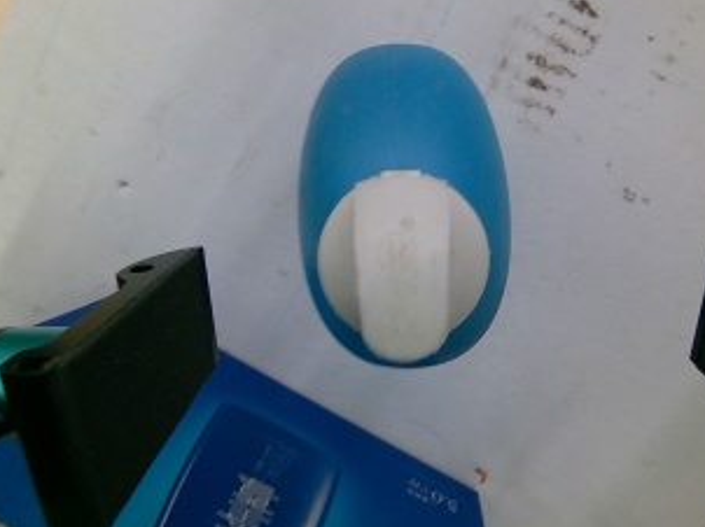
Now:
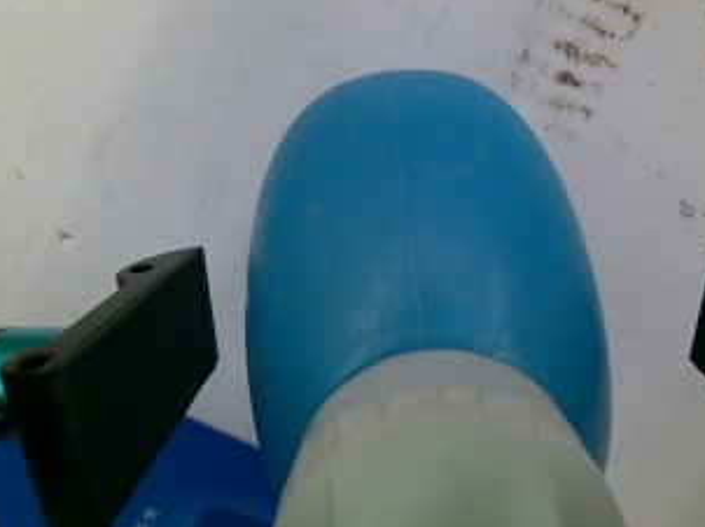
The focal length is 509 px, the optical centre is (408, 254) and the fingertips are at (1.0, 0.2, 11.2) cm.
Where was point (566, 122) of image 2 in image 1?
[533, 117]
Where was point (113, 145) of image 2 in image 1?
[170, 112]
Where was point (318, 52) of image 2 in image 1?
[340, 49]
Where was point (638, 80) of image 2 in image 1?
[593, 88]
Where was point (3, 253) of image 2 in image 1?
[71, 194]
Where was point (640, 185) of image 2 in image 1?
[592, 172]
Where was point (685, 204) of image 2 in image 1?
[627, 190]
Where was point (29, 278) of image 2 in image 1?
[90, 218]
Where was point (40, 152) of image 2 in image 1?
[111, 115]
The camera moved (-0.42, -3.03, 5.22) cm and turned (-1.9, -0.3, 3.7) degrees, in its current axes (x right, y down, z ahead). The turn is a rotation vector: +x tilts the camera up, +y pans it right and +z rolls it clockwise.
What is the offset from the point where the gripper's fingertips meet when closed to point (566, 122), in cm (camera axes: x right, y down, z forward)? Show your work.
Match in image 1: (533, 117)
Lens distortion: small
With the camera's turn undone = (533, 117) rotated by (1.9, 0.3, -3.7) degrees = (527, 91)
Shift in x = 527 − 566 = -39 px
Pixels from centre = 527 − 408 = 119 px
Depth = (focal length × move right − pixels from centre × move ahead) ÷ shift = (509 × (-0.42) − 119 × 5.22) ÷ (-39) = (-213.78 − 621.18) ÷ (-39) = -834.96 ÷ (-39) = 21.4 cm
Right of the camera = (x − centre x) × depth ÷ focal length = (566 − 408) × 21.4 ÷ 509 = 6.6 cm
Down from the camera = (y − centre y) × depth ÷ focal length = (122 − 254) × 21.4 ÷ 509 = -5.5 cm
From the fingertips = (right, down, depth) − fingertips = (6.6, -5.5, 21.4) − (1.0, 0.2, 11.2) = (5.6, -5.7, 10.2) cm
If I closed now, would that point be between the fingertips? no
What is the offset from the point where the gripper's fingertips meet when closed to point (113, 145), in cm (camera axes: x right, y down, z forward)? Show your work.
Match in image 1: (170, 112)
Lens distortion: small
With the camera's turn undone = (170, 112) rotated by (1.9, 0.3, -3.7) degrees = (162, 110)
Shift in x = 162 − 113 = 49 px
Pixels from centre = 162 − 408 = -246 px
Depth = (focal length × move right − pixels from centre × move ahead) ÷ shift = (509 × (-0.42) − (-246) × 5.22) ÷ 49 = (-213.78 − (-1284.12)) ÷ 49 = 1070.34 ÷ 49 = 21.8 cm
Right of the camera ≈ -12.8 cm
Down from the camera ≈ -4.7 cm
From the fingertips = (right, down, depth) − fingertips = (-12.8, -4.7, 21.8) − (1.0, 0.2, 11.2) = (-13.8, -4.9, 10.6) cm
If I closed now, would that point be between the fingertips? no
